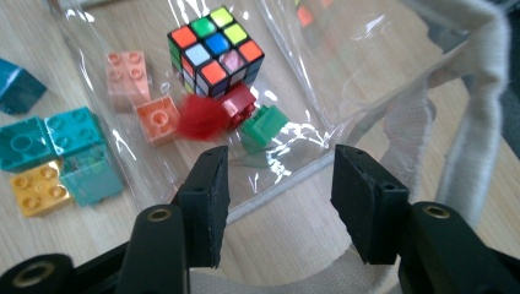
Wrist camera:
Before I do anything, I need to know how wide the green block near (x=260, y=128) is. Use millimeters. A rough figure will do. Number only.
34
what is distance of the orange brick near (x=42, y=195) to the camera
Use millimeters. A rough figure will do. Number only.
190
